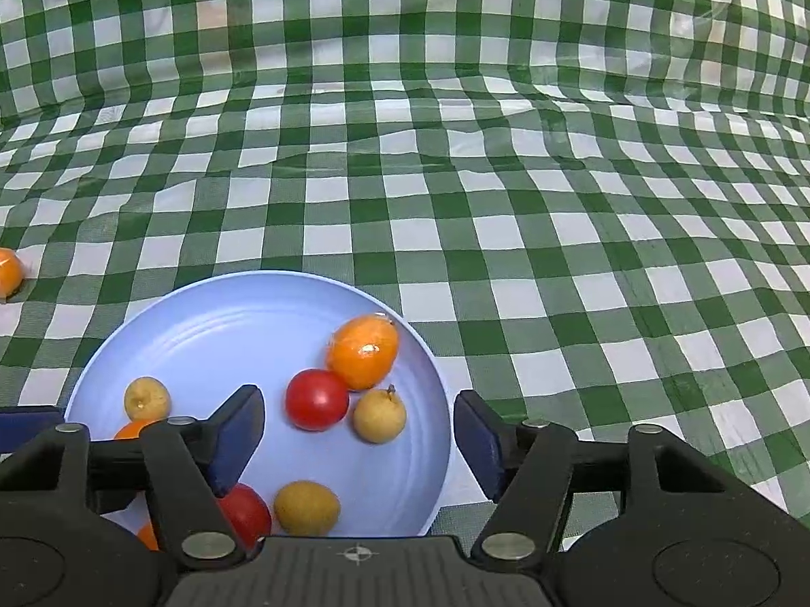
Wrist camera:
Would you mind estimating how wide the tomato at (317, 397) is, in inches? 1.3 inches
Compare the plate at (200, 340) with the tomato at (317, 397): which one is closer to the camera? The tomato
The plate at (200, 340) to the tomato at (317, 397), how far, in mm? 89 millimeters
